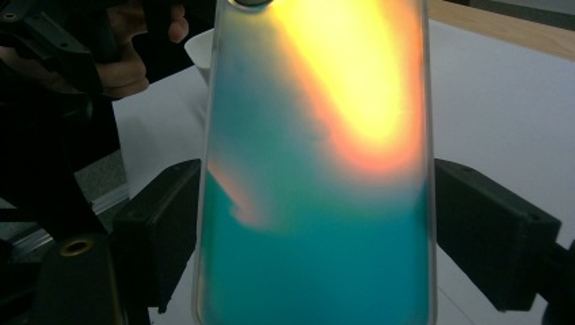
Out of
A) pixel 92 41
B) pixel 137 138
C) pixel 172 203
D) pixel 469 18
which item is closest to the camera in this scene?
pixel 172 203

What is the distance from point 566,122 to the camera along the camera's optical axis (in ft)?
0.918

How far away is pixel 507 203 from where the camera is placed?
0.066 meters

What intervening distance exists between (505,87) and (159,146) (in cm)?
43.0

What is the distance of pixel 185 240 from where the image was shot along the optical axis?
0.076 m

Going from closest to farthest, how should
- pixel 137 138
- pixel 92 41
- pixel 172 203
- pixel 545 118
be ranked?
pixel 172 203
pixel 92 41
pixel 545 118
pixel 137 138

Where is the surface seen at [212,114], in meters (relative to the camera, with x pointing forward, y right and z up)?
(0.084, -0.021, 0.014)

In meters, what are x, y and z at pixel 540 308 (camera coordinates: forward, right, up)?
(0.189, 0.163, -0.094)

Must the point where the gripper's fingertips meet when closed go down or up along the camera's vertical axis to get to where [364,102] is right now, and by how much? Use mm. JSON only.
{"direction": "up", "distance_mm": 24}

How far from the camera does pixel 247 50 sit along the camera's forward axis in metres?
0.087

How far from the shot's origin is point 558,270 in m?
0.060

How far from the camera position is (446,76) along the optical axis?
14.40 inches

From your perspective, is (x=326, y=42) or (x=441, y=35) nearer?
(x=326, y=42)

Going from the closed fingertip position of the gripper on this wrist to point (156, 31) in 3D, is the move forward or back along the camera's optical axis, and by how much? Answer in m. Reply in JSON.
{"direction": "forward", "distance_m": 0.102}

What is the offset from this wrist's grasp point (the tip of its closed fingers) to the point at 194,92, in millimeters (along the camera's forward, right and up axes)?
(364, -158, 119)

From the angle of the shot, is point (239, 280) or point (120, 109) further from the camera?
point (120, 109)

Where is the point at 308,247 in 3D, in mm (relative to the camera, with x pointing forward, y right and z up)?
(78, 6, -22)

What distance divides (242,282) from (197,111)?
1.302ft

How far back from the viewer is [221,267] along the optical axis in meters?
0.077

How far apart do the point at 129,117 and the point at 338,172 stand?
0.477m

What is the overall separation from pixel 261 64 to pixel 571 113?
0.348 metres

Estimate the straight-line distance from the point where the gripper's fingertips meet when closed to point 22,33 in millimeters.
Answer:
167

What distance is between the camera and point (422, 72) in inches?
3.38

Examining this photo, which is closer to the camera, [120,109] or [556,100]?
[556,100]

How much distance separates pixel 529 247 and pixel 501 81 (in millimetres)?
355

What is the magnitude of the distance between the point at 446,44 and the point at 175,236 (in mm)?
465

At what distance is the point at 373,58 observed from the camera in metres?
0.086
